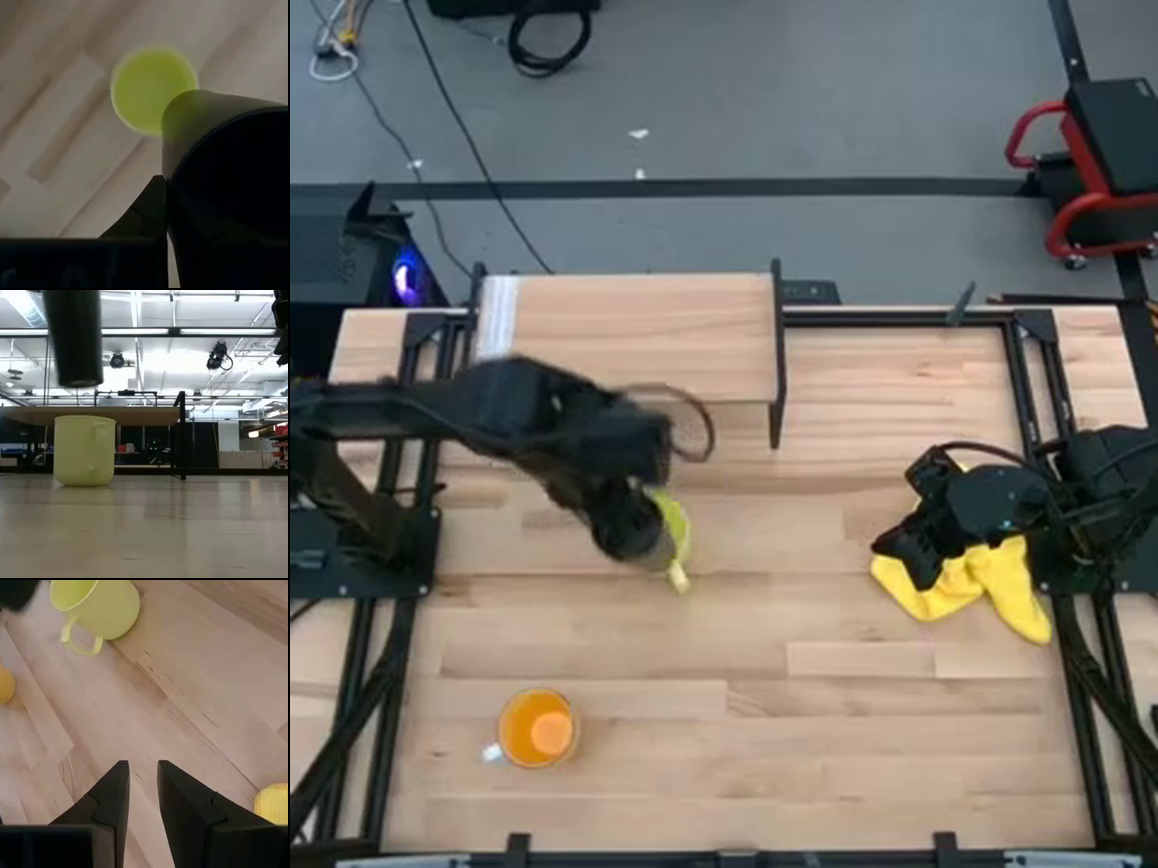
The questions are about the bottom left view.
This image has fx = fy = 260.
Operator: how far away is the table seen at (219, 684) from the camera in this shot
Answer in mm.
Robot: 280 mm
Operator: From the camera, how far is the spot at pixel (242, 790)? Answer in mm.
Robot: 249 mm
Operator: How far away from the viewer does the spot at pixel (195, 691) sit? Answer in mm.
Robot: 292 mm
